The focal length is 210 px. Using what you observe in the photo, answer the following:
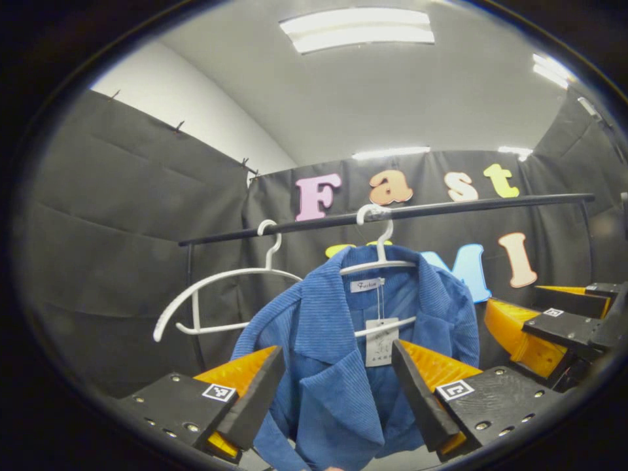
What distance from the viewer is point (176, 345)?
28.09 inches

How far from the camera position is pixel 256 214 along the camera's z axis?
4.214 ft

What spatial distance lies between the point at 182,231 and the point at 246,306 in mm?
562

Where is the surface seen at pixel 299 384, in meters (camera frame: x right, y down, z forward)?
(-0.024, 0.200, 0.188)

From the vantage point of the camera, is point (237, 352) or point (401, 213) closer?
point (237, 352)

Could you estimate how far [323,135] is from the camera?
2.389m

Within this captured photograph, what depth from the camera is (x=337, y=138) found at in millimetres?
2437

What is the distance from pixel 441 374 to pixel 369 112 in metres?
2.528

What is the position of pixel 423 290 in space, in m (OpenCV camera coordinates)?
(0.151, 0.087, 0.254)

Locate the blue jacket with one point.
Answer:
[337,353]

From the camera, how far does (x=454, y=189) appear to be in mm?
871

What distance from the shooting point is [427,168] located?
1.017m

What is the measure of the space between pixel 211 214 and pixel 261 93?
1.650 m

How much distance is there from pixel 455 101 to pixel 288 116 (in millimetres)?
1881

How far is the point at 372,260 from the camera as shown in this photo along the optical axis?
285 mm

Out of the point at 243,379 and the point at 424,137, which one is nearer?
the point at 243,379

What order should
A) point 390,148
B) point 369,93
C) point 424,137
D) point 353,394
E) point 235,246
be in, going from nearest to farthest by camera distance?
point 353,394 → point 235,246 → point 369,93 → point 424,137 → point 390,148

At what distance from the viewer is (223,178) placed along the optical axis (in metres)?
1.230
